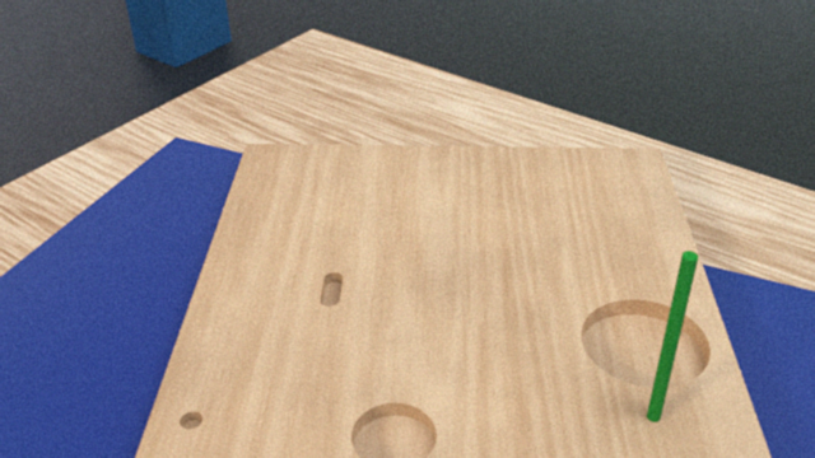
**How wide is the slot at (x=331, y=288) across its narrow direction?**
7 mm

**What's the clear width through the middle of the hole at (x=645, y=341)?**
44 mm

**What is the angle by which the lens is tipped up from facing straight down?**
53 deg

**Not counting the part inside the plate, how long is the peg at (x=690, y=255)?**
66 mm

